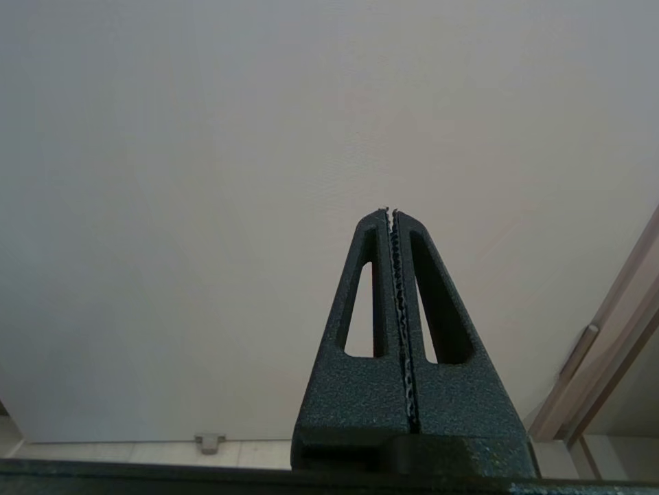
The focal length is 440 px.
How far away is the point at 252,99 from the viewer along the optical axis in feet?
1.473

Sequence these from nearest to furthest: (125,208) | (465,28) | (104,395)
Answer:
(465,28) → (125,208) → (104,395)

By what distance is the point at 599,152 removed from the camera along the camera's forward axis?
18.54 inches

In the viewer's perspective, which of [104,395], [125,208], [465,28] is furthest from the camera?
[104,395]

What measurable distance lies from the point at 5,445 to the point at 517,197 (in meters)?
0.932

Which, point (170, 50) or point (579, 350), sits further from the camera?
point (579, 350)

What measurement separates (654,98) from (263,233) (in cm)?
44.7

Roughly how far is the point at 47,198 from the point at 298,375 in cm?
42.0

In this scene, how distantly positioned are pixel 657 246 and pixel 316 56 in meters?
0.466

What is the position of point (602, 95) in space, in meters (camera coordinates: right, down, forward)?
(0.276, -0.154, 0.435)

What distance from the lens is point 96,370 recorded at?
27.54 inches

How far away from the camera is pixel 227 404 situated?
0.751 metres

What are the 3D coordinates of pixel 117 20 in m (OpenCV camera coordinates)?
(-0.194, -0.207, 0.410)

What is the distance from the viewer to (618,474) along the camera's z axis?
718 mm

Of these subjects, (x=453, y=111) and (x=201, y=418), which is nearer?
(x=453, y=111)

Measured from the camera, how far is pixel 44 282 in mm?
597

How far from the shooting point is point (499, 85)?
0.434 m

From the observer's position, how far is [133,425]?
79.5 centimetres

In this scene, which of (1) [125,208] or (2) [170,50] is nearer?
(2) [170,50]

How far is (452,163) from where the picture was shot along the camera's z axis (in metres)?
0.485

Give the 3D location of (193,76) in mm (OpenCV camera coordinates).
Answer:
(-133, -167, 438)

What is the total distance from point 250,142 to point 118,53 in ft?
0.478

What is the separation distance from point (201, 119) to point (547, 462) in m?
0.807
